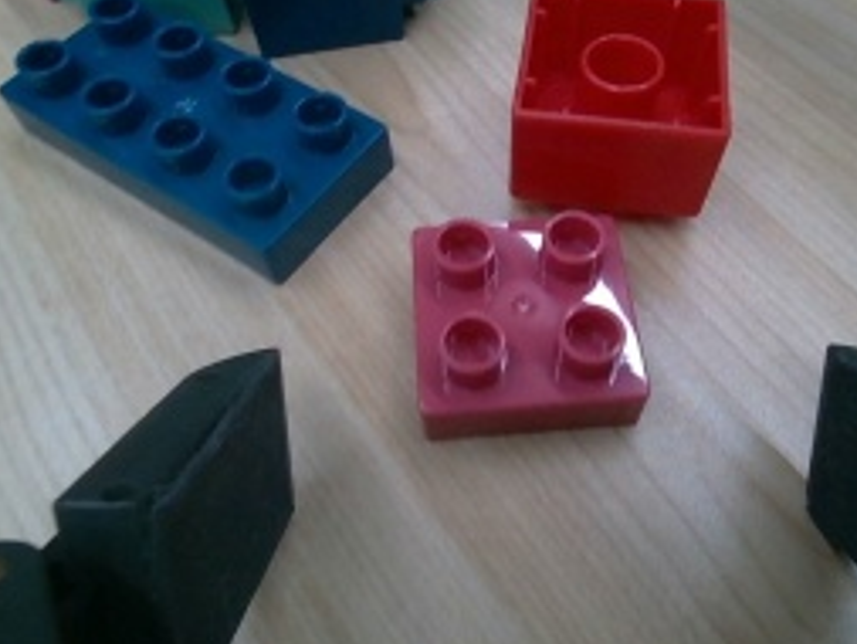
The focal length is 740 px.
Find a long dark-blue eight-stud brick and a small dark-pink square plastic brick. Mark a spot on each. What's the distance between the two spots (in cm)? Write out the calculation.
Long dark-blue eight-stud brick: at (198, 127), depth: about 12.0 cm
Small dark-pink square plastic brick: at (530, 327), depth: about 10.5 cm
Offset across the image: about 6.3 cm
Depth offset = 12.0 - 10.5 = 1.5 cm
Total distance = sqrt(offset across the image^2 + depth offset^2) = sqrt(6.3^2 + 1.5^2) = 6.5 cm
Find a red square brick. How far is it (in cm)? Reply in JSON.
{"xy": [621, 93], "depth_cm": 11.2}
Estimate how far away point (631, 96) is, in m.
0.112
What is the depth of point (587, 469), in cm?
10.5
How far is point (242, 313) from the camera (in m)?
0.118
